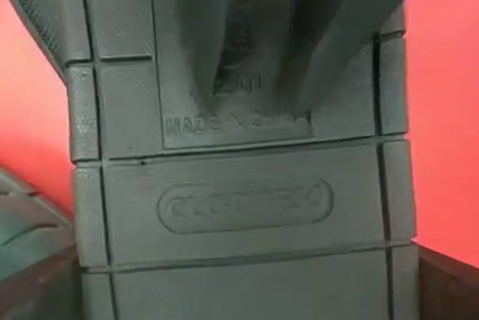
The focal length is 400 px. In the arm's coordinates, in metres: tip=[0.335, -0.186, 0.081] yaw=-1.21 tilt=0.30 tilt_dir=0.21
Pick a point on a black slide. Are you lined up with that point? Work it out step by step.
Black slide: pixel (243, 265)
Where the gripper would land: (248, 249)
Gap right in the picture ~ -0.004 m
Gap up in the picture ~ 0.003 m
Picture right, in the arm's axes = (cos(yaw), sin(yaw)) = (cos(-1.21), sin(-1.21)) = (0.353, -0.936)
Picture up, in the arm's axes = (-sin(yaw), cos(yaw)) = (0.936, 0.353)
Move = gap right * picture right + gap up * picture up = -0.004 * (0.353, -0.936) + 0.003 * (0.936, 0.353) = (0.001, 0.005) m
New position = tip + move = (0.335, -0.186) + (0.001, 0.005) = (0.336, -0.181) m
Distance to move = sqrt(0.001**2 + 0.005**2) = 0.005 m
Lined up (within 0.02 m)? 0.005 < 0.02, so yes
